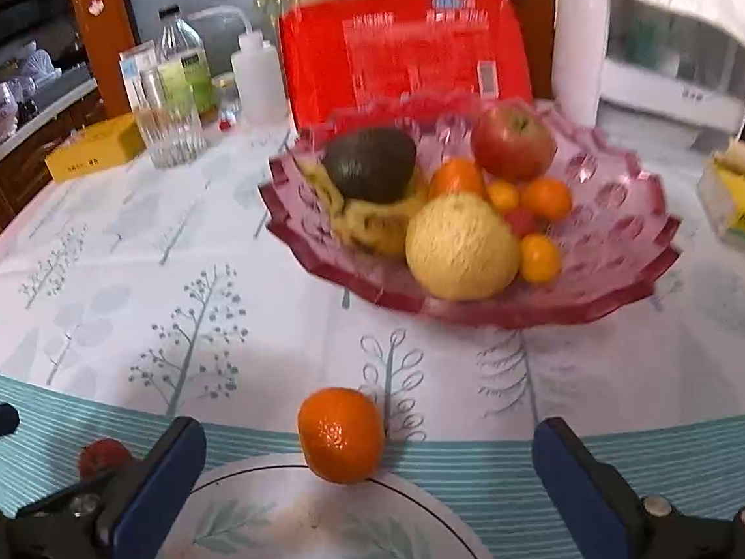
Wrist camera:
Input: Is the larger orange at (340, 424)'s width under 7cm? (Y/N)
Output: Y
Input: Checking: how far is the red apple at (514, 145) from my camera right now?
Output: I'd say 25.5cm.
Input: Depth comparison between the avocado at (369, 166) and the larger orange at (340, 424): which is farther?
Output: The avocado, I'd say.
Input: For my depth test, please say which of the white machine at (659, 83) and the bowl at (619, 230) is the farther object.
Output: The farther one is the white machine.
